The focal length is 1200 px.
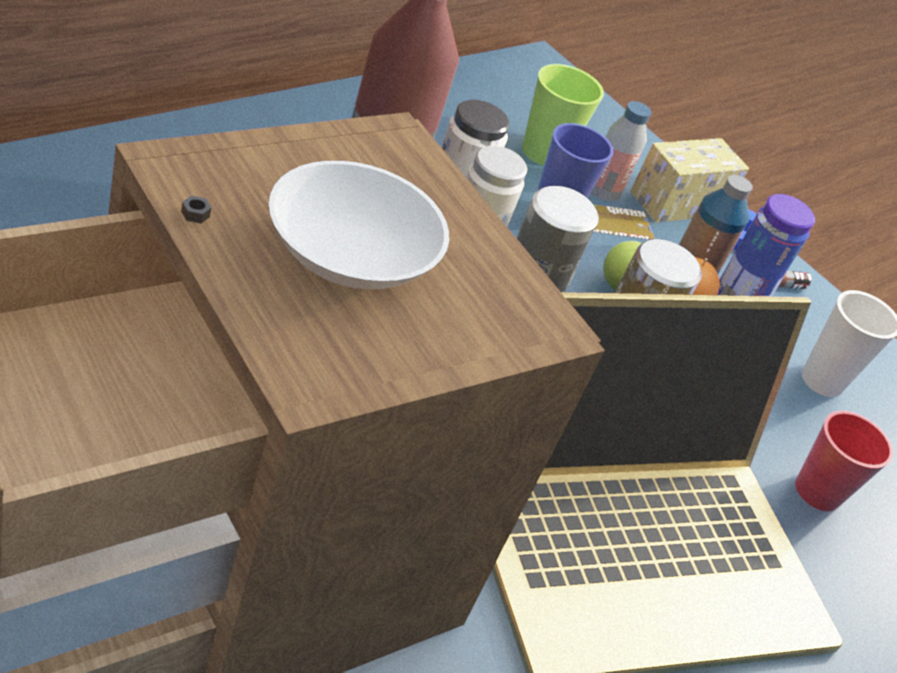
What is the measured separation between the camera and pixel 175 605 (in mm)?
783

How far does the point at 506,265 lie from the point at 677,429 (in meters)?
0.405

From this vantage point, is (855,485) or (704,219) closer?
(855,485)

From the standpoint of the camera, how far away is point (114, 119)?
138.8 cm

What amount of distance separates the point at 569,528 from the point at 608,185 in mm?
550

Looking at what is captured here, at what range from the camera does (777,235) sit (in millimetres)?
1326

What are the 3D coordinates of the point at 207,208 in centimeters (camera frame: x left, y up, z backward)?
(15.3, 8.1, -75.8)

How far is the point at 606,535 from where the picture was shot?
3.584ft

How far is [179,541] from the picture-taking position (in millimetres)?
830

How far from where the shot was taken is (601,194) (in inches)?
59.09

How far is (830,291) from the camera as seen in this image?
1.499 metres

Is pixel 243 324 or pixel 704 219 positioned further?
pixel 704 219

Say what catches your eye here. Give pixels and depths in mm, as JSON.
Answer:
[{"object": "cup", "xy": [849, 343], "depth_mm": 1285}]

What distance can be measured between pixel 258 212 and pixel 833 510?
71.9 cm

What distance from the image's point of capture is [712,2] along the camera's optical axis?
13.486 feet

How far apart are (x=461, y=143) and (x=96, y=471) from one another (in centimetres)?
75.0

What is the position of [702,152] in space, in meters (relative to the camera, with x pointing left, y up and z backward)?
(-0.319, 0.231, -1.502)

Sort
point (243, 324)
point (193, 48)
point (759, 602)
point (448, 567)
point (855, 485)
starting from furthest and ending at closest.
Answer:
point (193, 48), point (855, 485), point (759, 602), point (448, 567), point (243, 324)
